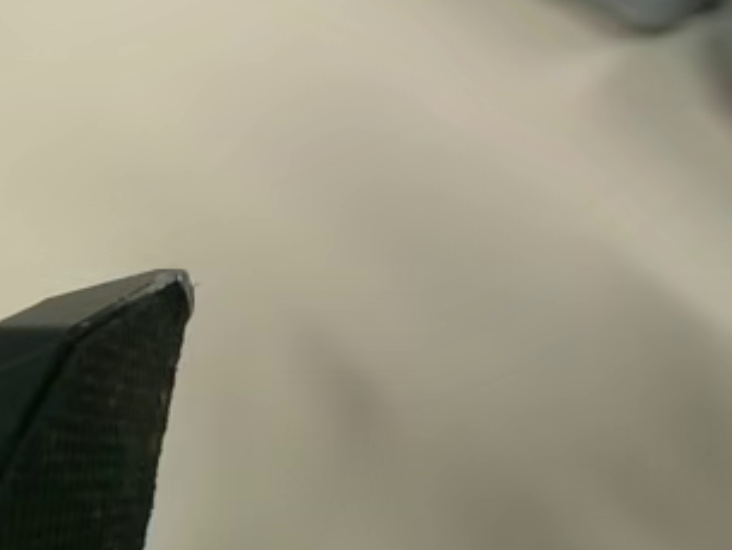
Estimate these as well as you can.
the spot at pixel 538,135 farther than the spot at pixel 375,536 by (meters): 0.047
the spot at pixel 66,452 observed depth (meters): 0.072
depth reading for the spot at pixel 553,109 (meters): 0.204
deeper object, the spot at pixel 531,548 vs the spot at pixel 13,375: spot at pixel 531,548
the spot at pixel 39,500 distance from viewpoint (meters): 0.067
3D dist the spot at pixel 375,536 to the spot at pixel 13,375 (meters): 0.094
